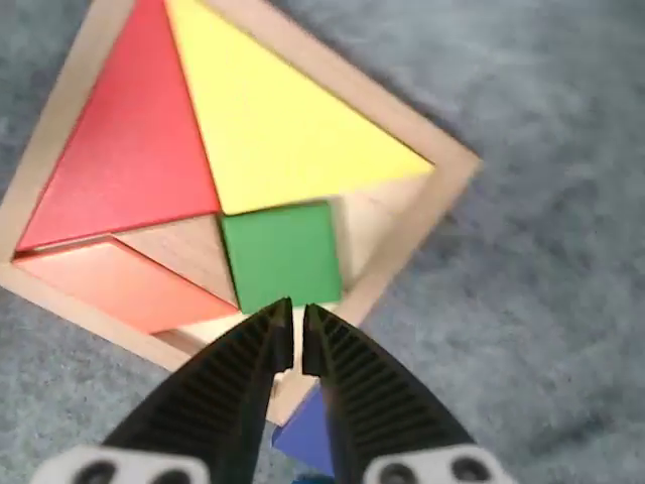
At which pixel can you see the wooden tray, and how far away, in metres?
(456, 167), 0.149 metres

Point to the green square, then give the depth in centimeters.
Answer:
(281, 254), 15.4 centimeters

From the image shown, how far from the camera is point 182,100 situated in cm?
14.2

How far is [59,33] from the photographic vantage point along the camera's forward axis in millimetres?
146

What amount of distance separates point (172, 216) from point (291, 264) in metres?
0.04

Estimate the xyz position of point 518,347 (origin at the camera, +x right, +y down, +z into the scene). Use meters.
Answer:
(0.073, 0.041, 0.178)

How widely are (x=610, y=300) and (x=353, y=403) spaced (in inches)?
5.19

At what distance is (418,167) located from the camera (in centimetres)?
14.9

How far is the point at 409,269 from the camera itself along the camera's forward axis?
0.17 meters

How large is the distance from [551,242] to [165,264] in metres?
0.14

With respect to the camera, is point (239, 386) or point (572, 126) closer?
point (239, 386)

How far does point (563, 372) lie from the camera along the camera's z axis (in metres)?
0.18

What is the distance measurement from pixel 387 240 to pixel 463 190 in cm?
3.2

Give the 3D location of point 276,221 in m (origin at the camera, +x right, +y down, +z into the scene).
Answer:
(-0.018, -0.007, 0.151)

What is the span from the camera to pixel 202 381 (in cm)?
9.5

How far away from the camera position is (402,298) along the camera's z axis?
0.566ft

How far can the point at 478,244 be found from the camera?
0.17 meters

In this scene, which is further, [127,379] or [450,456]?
[127,379]
